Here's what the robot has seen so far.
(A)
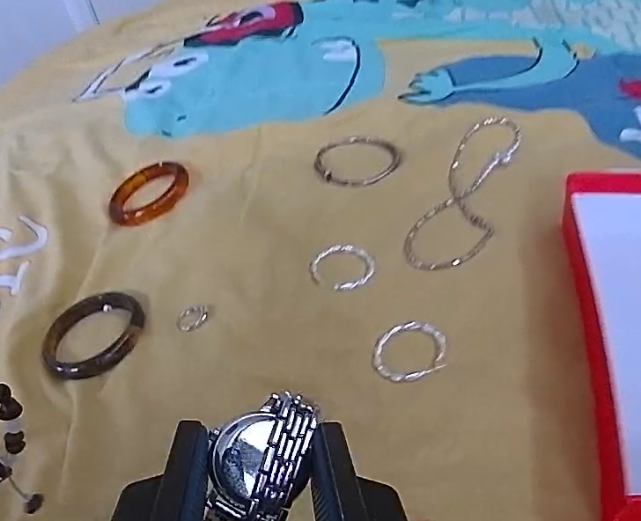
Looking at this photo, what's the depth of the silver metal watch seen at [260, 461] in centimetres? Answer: 11.1
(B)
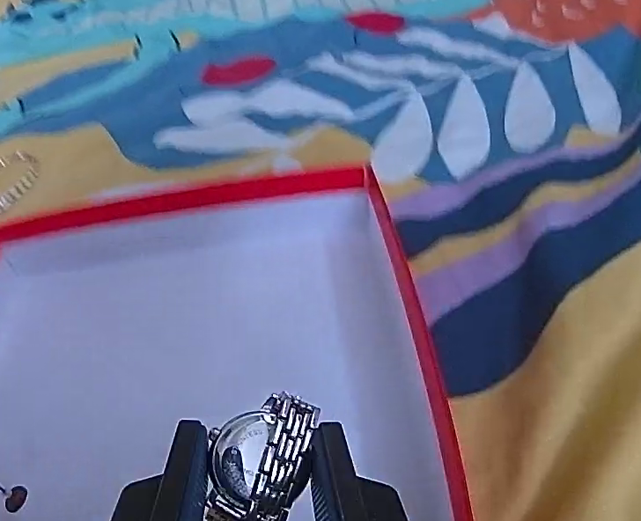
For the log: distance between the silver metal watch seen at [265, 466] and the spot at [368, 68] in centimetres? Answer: 35.3
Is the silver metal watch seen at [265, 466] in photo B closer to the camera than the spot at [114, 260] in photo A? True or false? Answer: true
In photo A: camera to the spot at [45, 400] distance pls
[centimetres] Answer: 29.5
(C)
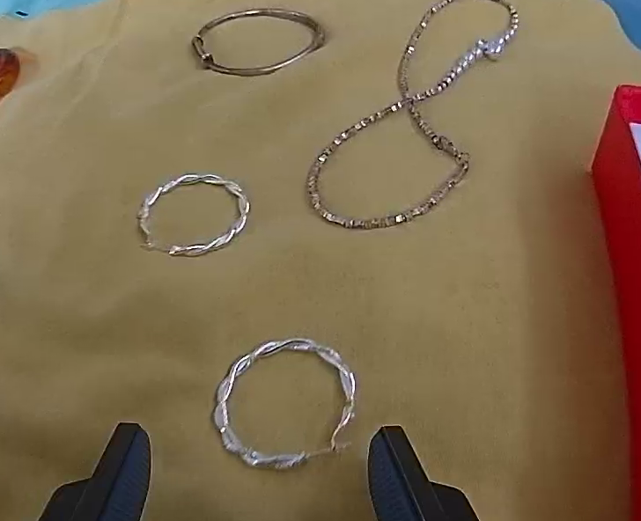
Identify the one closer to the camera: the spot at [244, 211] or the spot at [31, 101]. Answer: spot at [244, 211]
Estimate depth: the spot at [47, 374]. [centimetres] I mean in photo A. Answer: 31.2
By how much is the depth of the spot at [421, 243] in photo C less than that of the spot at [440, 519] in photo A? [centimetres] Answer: 3.9
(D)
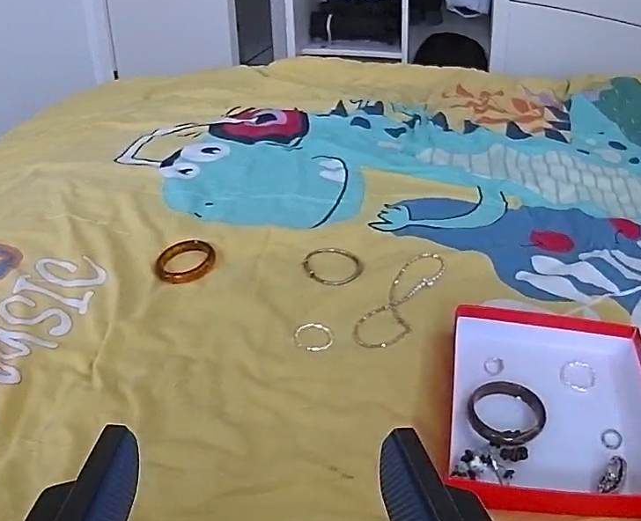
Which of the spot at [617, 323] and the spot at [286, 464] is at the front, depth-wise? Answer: spot at [286, 464]
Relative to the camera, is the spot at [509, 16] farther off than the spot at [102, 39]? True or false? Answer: false
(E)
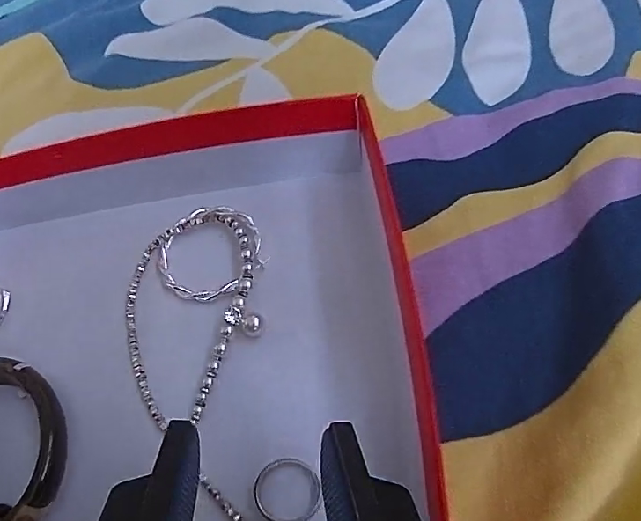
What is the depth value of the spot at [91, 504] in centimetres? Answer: 15.1
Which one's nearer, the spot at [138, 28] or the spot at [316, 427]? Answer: spot at [316, 427]
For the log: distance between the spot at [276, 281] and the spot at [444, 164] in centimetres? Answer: 8.1
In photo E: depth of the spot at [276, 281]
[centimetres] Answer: 18.8
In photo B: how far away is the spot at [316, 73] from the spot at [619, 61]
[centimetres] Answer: 23.6
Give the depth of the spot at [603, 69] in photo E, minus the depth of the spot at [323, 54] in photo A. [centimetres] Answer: -41.2
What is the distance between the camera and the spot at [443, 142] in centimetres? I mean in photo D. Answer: 96.3
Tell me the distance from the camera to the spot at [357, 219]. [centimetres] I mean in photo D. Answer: 74.4
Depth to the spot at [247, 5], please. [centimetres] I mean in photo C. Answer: 29.3
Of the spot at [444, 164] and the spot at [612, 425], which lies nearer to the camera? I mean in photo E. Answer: spot at [612, 425]
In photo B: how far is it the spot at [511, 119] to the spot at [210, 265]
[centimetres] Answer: 21.8
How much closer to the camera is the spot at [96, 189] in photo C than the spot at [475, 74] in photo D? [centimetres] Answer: 115.0
